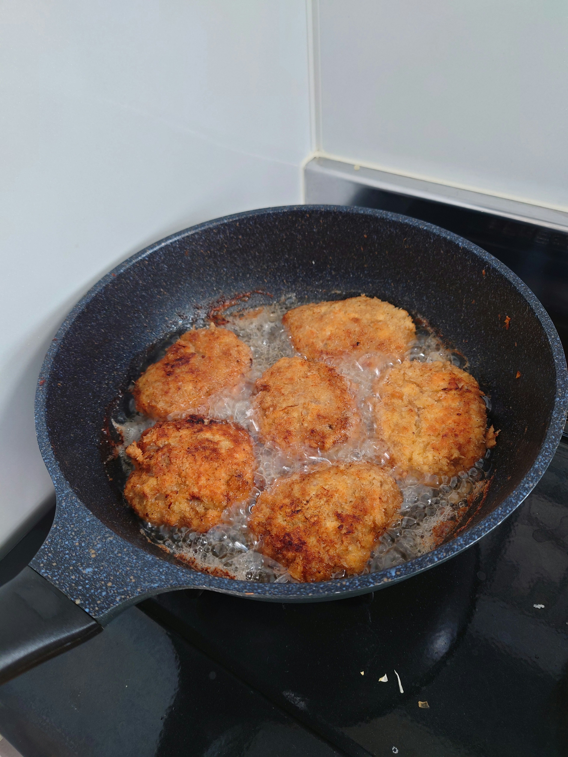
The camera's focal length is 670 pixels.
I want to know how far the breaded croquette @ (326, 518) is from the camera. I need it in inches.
Around 12.5 in.
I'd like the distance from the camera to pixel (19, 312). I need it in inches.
Around 13.1 in.
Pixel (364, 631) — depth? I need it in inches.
Around 12.7 in.
